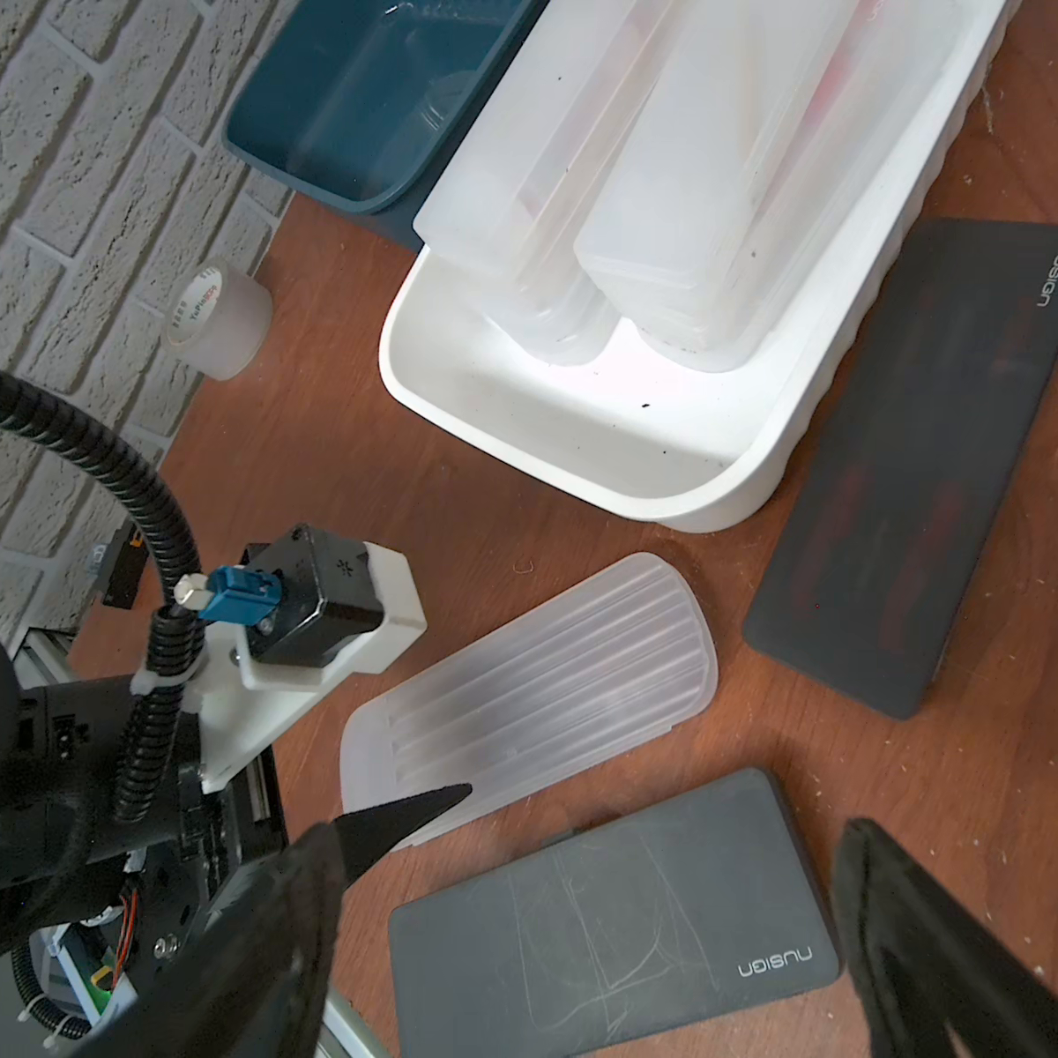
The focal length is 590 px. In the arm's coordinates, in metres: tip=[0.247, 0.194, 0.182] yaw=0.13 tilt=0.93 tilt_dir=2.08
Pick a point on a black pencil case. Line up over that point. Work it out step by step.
Black pencil case: pixel (602, 923)
Going straight down, the gripper lands at: (771, 811)
Error right in the image ≈ -0.069 m
Error up in the image ≈ -0.039 m
Image right, in the arm's axes = (cos(yaw), sin(yaw)) = (cos(0.13), sin(0.13)) = (0.992, 0.130)
Image up, in the arm's axes = (-sin(yaw), cos(yaw)) = (-0.130, 0.992)
Move = error right × image right + error up × image up = -0.069 × (0.992, 0.130) + (-0.039) × (-0.130, 0.992) = (-0.063, -0.048) m
Target = tip + move = (0.247, 0.194) + (-0.063, -0.048) = (0.184, 0.146) m
Distance to move = √((-0.063)² + (-0.048)²) = 0.079 m
Lined up to begin with (within 0.02 m)? 0.079 ≥ 0.02, so no
